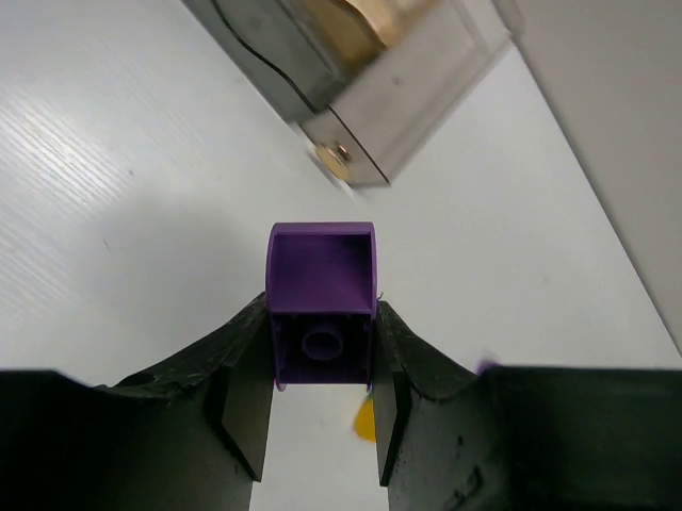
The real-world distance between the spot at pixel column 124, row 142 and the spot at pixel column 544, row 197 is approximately 0.48m.
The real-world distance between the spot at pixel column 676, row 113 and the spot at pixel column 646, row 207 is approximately 0.15m.
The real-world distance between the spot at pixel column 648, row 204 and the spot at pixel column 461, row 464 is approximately 0.62m.
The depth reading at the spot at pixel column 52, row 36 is 0.28m.
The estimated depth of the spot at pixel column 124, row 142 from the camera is 0.31m.
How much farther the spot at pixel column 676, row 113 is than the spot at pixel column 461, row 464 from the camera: 0.37m.
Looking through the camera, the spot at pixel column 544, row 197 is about 0.53m away.
